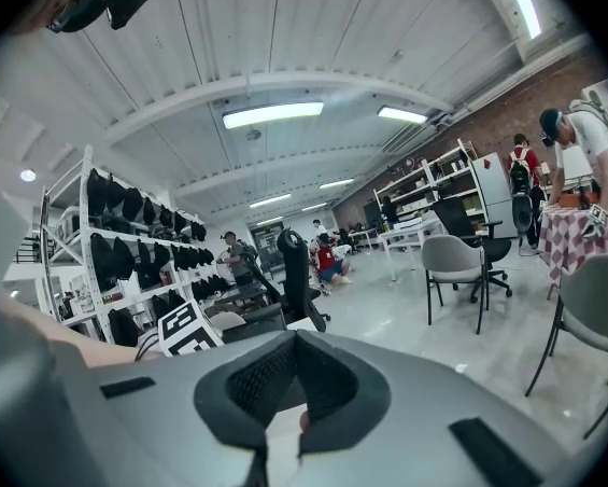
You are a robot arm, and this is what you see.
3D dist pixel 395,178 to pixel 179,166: 5.02 metres
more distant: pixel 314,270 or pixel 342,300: pixel 314,270
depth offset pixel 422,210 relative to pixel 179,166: 1.37 metres
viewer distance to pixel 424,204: 3.38 metres
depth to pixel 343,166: 4.45 metres
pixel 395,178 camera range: 4.09 metres
